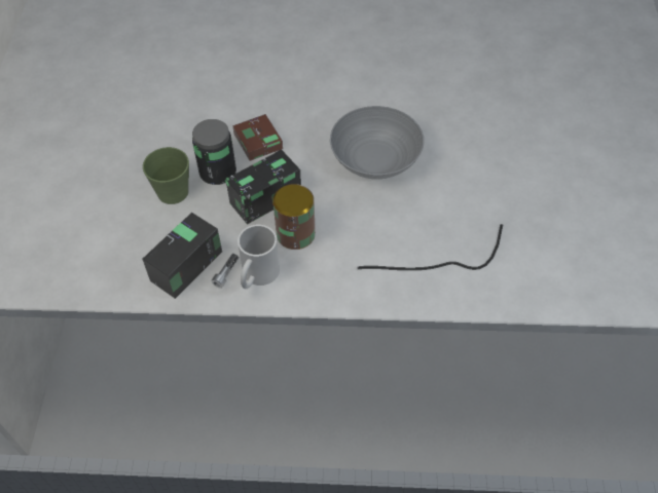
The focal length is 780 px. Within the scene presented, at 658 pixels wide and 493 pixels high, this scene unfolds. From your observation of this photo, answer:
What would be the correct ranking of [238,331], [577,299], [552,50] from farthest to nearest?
[238,331] > [552,50] > [577,299]

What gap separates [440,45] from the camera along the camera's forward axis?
1788mm

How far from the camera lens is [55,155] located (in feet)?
5.261

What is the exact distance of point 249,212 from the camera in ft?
4.821

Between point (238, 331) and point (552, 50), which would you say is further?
point (238, 331)

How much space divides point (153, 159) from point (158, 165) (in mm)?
21

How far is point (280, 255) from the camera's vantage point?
57.19 inches

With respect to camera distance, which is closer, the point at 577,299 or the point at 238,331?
the point at 577,299

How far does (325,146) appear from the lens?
161.1 centimetres

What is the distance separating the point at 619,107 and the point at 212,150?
0.861 metres

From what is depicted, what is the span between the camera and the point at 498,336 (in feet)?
7.143

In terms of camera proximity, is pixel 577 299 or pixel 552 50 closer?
pixel 577 299

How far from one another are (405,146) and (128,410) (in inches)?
41.21

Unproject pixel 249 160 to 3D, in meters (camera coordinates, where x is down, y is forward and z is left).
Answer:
(-0.175, 1.588, 0.163)

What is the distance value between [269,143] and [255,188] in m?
0.168

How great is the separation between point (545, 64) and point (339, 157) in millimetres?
546

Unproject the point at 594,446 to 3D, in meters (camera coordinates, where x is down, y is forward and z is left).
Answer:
(0.503, 1.994, -0.667)

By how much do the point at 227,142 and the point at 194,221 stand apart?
0.178m

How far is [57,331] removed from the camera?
84.87 inches

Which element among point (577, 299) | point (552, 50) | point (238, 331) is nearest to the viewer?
point (577, 299)

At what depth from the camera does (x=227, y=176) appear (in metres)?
1.537

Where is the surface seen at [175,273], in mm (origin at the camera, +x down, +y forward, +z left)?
(47, 1352, 268)

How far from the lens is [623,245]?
4.790 ft
